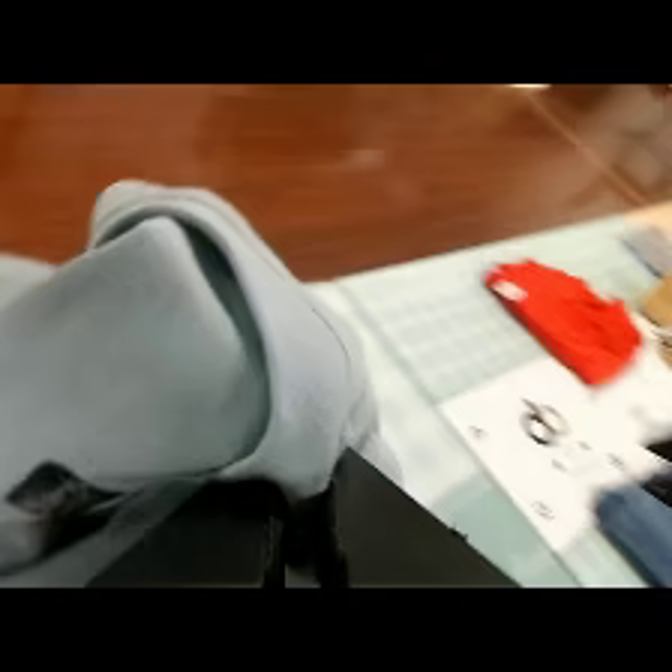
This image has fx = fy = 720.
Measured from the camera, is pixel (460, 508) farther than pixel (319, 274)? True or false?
false
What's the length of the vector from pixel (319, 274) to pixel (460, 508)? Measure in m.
approx. 0.384 metres
